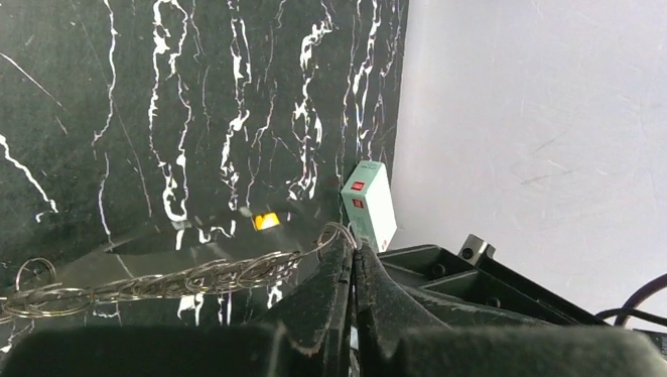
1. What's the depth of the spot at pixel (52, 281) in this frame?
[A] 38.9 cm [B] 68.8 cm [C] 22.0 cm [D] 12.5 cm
C
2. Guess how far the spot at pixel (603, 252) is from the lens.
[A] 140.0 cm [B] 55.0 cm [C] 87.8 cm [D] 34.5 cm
B
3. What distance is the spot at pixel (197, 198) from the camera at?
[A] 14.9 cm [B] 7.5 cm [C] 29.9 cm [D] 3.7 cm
C
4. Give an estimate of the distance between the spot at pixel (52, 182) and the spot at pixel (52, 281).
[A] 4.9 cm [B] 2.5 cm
A
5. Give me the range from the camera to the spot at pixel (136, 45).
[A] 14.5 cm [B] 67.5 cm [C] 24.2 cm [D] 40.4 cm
C
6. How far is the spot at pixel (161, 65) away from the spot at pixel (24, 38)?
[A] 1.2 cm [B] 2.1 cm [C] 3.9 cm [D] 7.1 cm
D
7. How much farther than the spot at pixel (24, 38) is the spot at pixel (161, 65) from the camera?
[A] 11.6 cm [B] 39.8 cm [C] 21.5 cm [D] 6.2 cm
D
